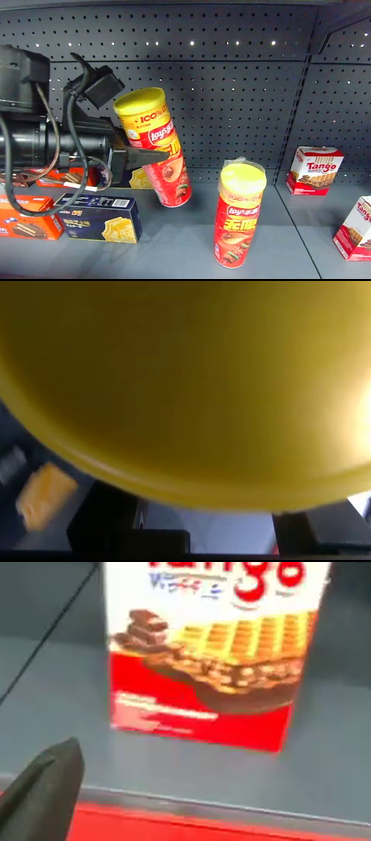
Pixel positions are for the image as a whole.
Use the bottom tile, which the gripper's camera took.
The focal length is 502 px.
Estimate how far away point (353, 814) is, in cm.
25.8
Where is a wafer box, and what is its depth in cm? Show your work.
Location: (213, 622)
Opposite edges: (106, 625), (315, 625)
Size in the image = 315 - 106 = 209 px
Physical size ≈ 9.8 cm
Distance from the camera = focal length * physical size / size in the image = 502 * 9.8 / 209 = 23.5 cm
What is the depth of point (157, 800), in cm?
24.7
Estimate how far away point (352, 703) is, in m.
0.334
